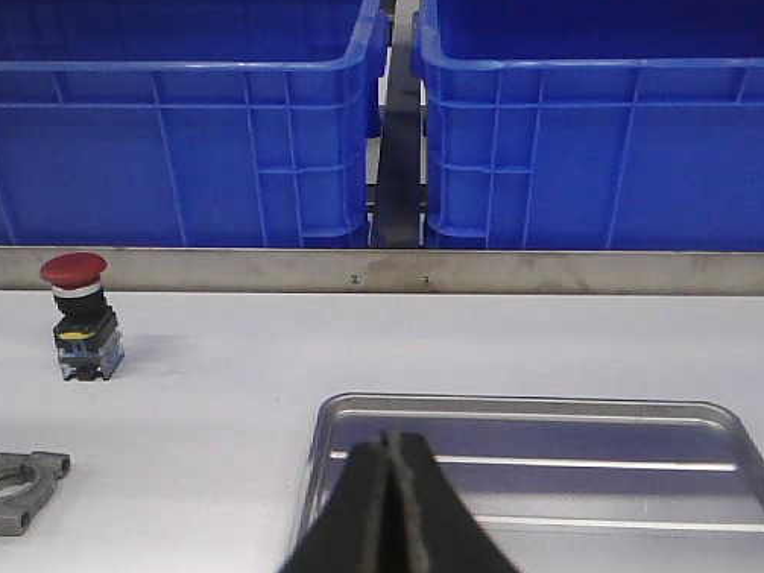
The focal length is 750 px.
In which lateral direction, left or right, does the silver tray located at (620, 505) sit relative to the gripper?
right
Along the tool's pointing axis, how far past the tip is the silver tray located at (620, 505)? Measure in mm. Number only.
214
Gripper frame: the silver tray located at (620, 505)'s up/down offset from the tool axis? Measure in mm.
down 158
